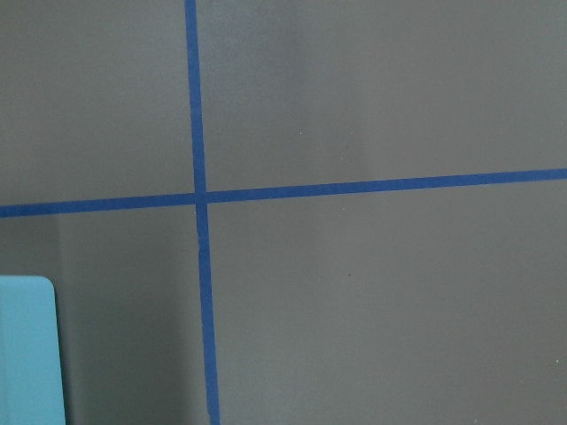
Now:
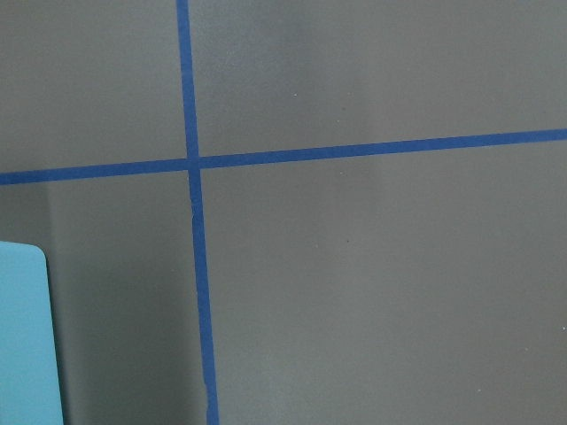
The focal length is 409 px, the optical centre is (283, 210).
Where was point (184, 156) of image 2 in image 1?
[192, 190]
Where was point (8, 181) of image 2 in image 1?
[19, 212]
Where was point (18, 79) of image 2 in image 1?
[31, 113]
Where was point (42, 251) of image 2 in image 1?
[50, 282]
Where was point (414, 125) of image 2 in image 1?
[413, 163]
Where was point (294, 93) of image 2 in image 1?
[299, 131]
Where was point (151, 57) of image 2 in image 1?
[162, 95]
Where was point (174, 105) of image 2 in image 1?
[183, 141]
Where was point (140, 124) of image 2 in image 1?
[150, 159]
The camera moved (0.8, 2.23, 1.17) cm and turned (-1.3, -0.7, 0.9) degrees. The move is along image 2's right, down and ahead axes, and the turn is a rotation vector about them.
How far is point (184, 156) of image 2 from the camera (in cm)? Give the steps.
In image 1: (192, 190)
Lens distortion: small
Corrected for the turn = (192, 190) rotated by (1.3, 0.7, -0.9) degrees = (197, 182)
Disparity in y = 182 − 156 = 26 px
Pixels from centre = 182 − 210 = -28 px
Depth = (focal length × move down − pixels from centre × move ahead) ÷ disparity = (409 × 2.23 − (-28) × 1.17) ÷ 26 = (912.07 − (-32.76)) ÷ 26 = 944.83 ÷ 26 = 36.3 cm
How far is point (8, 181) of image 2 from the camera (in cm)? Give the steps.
In image 1: (19, 212)
Lens distortion: small
Corrected for the turn = (19, 212) rotated by (1.3, 0.7, -0.9) degrees = (26, 207)
Disparity in y = 207 − 181 = 26 px
Pixels from centre = 207 − 210 = -3 px
Depth = (focal length × move down − pixels from centre × move ahead) ÷ disparity = (409 × 2.23 − (-3) × 1.17) ÷ 26 = (912.07 − (-3.51)) ÷ 26 = 915.58 ÷ 26 = 35.2 cm
